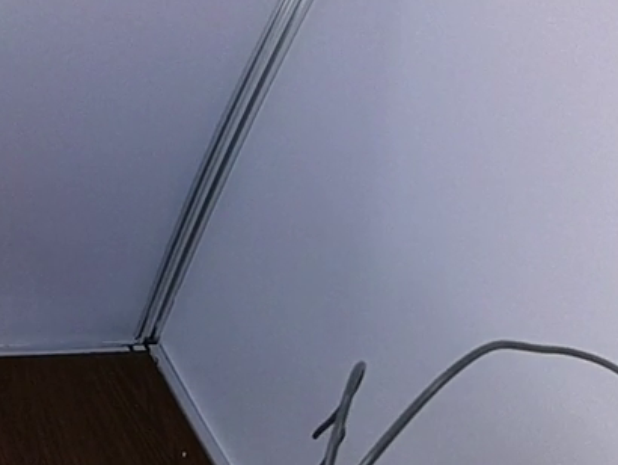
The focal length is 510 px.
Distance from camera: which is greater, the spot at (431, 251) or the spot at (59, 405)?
the spot at (59, 405)
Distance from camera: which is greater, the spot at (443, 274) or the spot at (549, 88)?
the spot at (443, 274)
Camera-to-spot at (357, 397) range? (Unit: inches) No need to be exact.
21 in
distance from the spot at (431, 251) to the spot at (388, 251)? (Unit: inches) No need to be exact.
2 in
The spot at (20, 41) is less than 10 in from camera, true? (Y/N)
N
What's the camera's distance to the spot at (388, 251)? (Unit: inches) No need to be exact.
20 in
